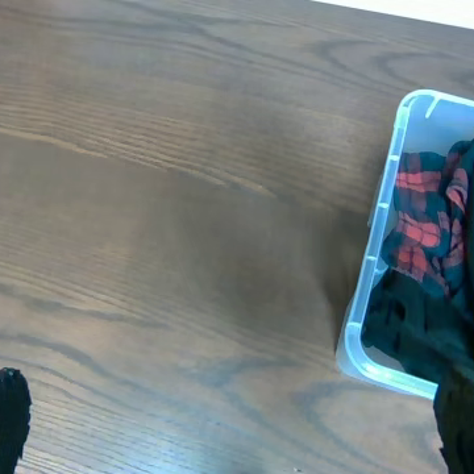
In the direction the gripper is pointing, how far off is the plaid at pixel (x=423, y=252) in millimeters? Digits only.

263

distance left right from fingers to the plaid in millimeters?

right by 178

